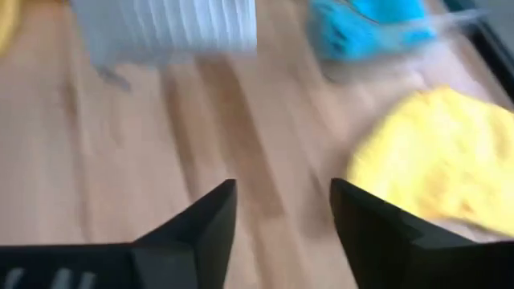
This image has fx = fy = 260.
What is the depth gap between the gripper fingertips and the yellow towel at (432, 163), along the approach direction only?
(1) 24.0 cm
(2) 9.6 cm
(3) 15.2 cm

3

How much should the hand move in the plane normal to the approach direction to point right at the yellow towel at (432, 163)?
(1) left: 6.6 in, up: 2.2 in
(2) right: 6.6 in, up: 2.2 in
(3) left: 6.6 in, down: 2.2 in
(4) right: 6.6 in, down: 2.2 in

4

